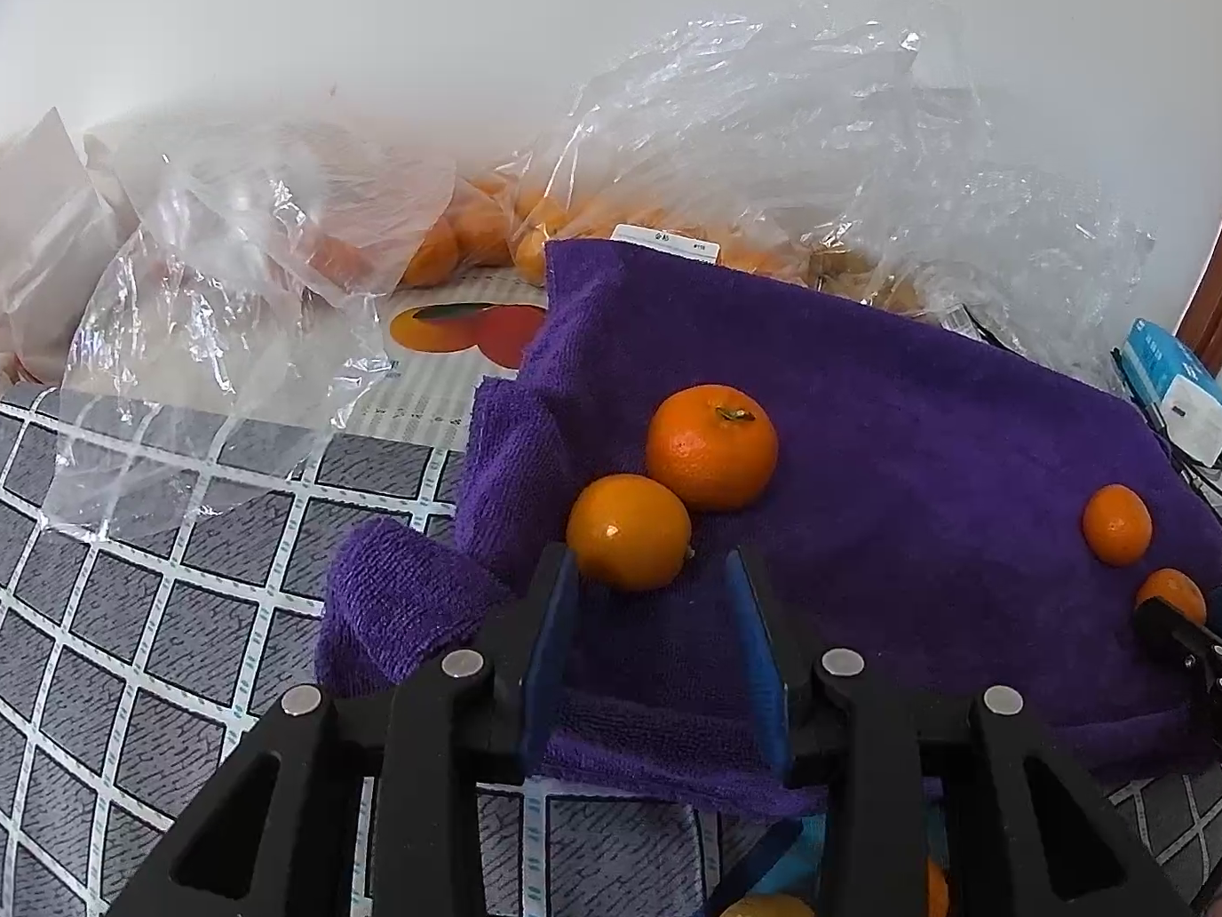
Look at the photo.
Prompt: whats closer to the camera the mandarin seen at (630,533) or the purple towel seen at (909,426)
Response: It looks like the mandarin is nearer.

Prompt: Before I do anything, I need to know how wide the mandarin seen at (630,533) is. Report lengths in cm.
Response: About 3.4 centimetres, judging by the image.

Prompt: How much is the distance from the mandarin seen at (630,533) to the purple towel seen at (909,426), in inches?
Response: It's about 6.3 inches.

